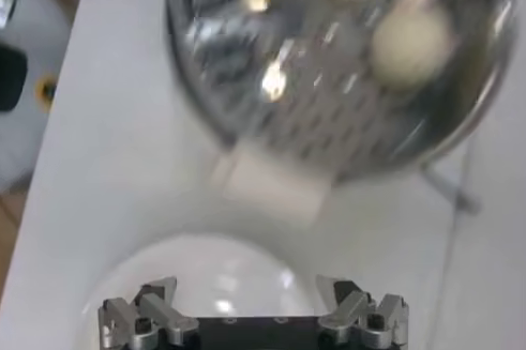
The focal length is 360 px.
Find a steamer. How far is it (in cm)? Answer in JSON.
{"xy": [335, 108], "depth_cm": 33.8}
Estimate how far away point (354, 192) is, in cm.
49.8
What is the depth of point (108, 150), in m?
0.445
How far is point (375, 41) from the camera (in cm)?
33.3
